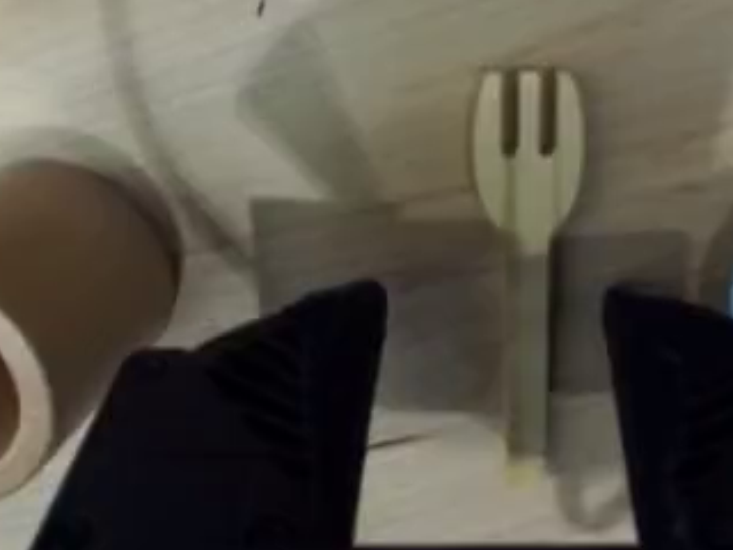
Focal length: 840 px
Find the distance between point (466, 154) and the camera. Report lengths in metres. The camera is 0.195 m from point (466, 154).
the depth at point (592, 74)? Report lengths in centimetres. I'd say 18.1 cm.
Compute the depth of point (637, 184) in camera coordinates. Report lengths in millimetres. Roughly 189 mm from the viewpoint.
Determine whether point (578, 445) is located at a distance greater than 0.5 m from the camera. nope
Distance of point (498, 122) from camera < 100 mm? nope
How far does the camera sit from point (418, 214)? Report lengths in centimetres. Depth: 20.3 cm.
